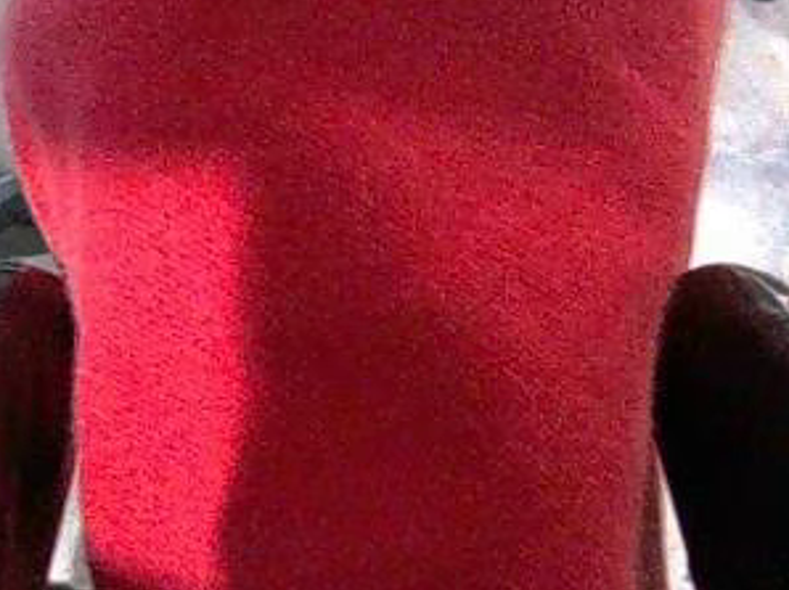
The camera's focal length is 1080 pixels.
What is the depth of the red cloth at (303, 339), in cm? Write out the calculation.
True size ~ 4.1 cm
Opposite edges: (80, 337), (651, 343)
Apparent size = sqrt((651 - 80)**2 + (343 - 337)**2) = 571 px
Depth = focal length * true size / apparent size = 1080 * 4.1 / 571 = 7.8 cm
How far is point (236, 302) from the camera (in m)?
0.075
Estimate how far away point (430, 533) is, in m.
0.073
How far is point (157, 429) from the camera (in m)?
0.075
